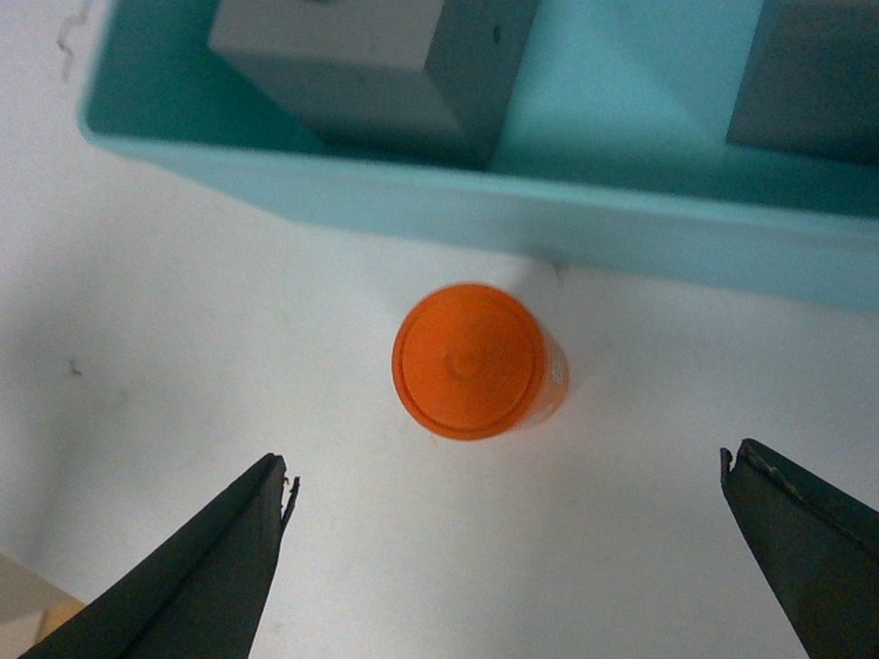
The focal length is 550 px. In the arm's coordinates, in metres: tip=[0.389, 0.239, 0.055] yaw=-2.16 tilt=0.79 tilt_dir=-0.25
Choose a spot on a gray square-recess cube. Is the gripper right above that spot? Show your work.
Gray square-recess cube: pixel (409, 76)
Where the gripper would land: (560, 454)
Offset right in the picture ≈ -0.034 m
Offset up in the picture ≈ 0.119 m
Picture right, in the arm's axes = (cos(yaw), sin(yaw)) = (cos(-2.16), sin(-2.16)) = (-0.556, -0.831)
Picture up, in the arm's axes = (-sin(yaw), cos(yaw)) = (0.831, -0.556)
Move = offset right * picture right + offset up * picture up = -0.034 * (-0.556, -0.831) + 0.119 * (0.831, -0.556) = (0.118, -0.038) m
New position = tip + move = (0.389, 0.239) + (0.118, -0.038) = (0.507, 0.201) m
Length of the move = sqrt(0.118^2 + (-0.038)^2) = 0.124 m
Lined up (within 0.02 m)? 0.124 >= 0.02, so no
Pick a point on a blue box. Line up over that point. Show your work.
Blue box: pixel (614, 172)
Where the gripper would land: (560, 454)
Offset right in the picture ≈ 0.028 m
Offset up in the picture ≈ 0.117 m
Picture right, in the arm's axes = (cos(yaw), sin(yaw)) = (cos(-2.16), sin(-2.16)) = (-0.556, -0.831)
Picture up, in the arm's axes = (-sin(yaw), cos(yaw)) = (0.831, -0.556)
Move = offset right * picture right + offset up * picture up = 0.028 * (-0.556, -0.831) + 0.117 * (0.831, -0.556) = (0.082, -0.088) m
New position = tip + move = (0.389, 0.239) + (0.082, -0.088) = (0.471, 0.151) m
Length of the move = sqrt(0.082^2 + (-0.088)^2) = 0.120 m
Lined up before the move (within 0.02 m)? 0.120 >= 0.02, so no
